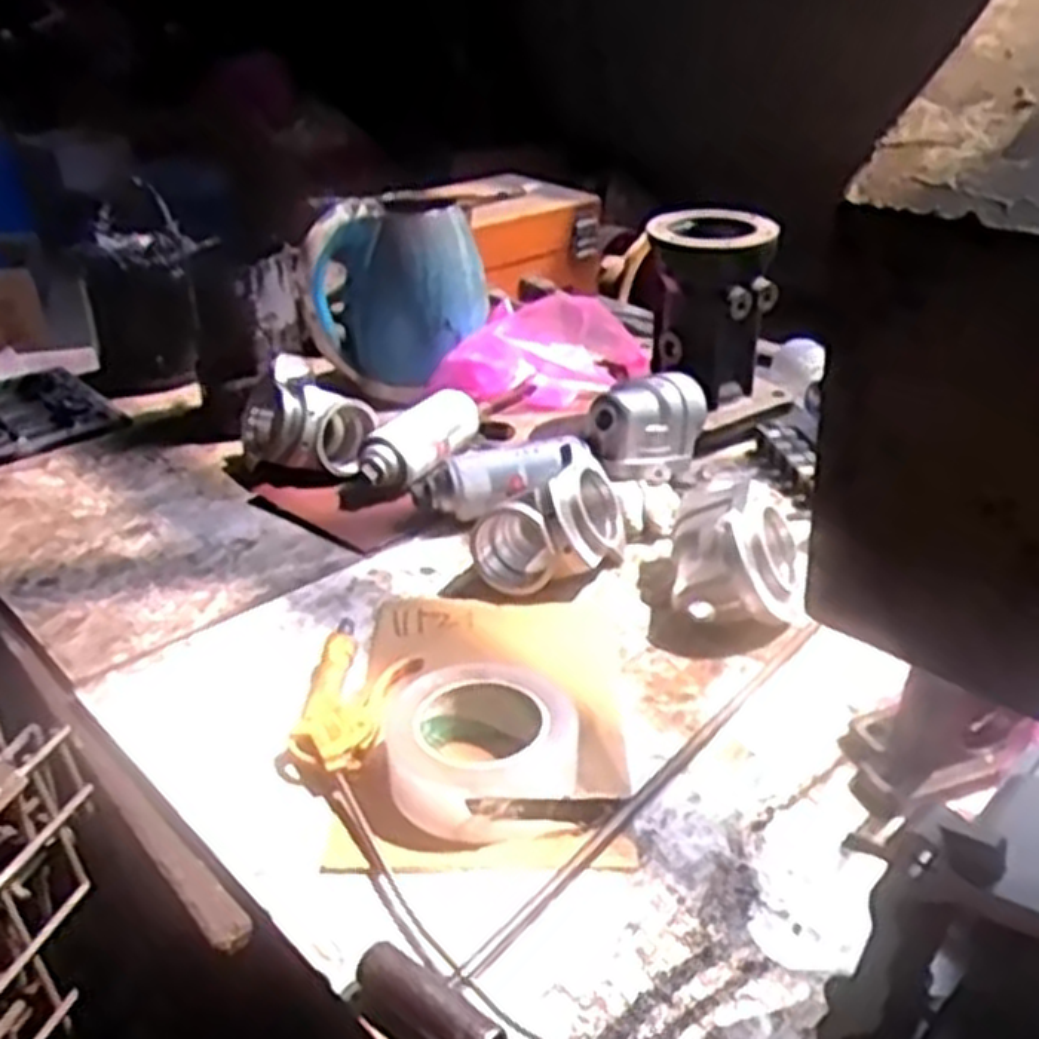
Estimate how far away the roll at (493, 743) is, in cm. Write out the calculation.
Edges: (384, 751), (578, 751)
Real size ≈ 12.3 cm
Apparent size = 578 - 384 = 194 px
Focal length ≈ 1100 px
Distance = focal length × real size / apparent size = 1100 × 12.3 / 194 = 69.7 cm
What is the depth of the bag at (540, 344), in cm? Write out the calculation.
Edges: (459, 344), (648, 371)
Real size ≈ 21.8 cm
Apparent size = √((648 - 459)² + (371 - 344)²) = 191 px
Distance = focal length × real size / apparent size = 1100 × 21.8 / 191 = 125.5 cm
